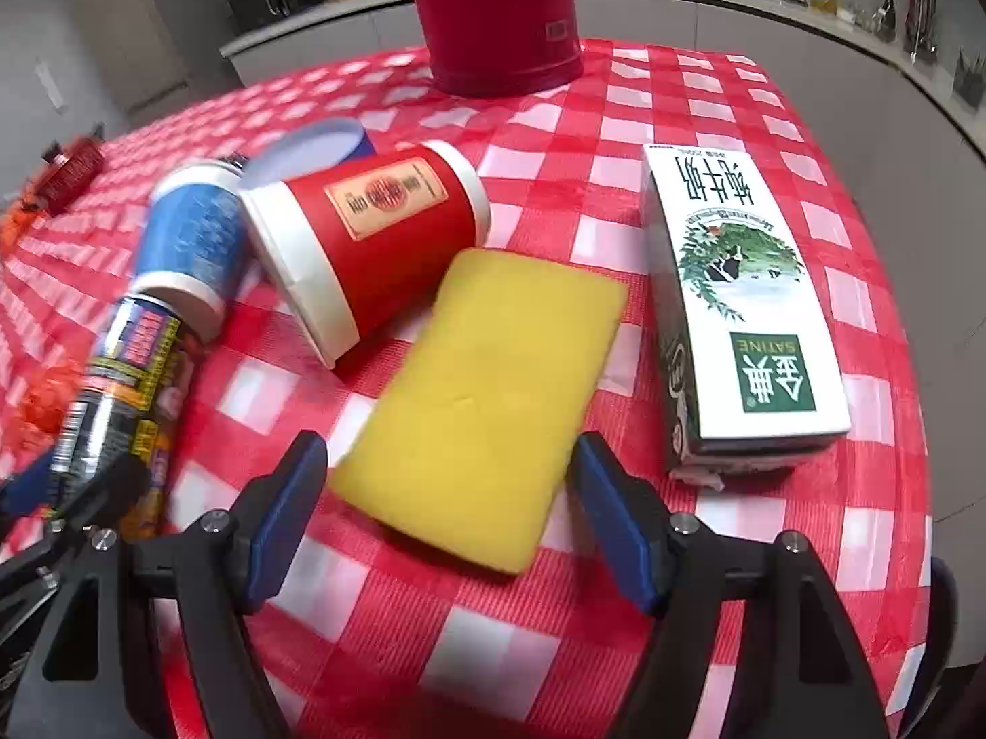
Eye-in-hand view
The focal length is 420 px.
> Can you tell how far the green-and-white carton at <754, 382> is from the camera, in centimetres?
8.9 cm
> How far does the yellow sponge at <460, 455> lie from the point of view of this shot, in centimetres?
11.1 cm
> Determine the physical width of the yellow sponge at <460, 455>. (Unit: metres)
0.057 m
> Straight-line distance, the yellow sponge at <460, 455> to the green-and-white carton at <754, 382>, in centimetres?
8.4 cm
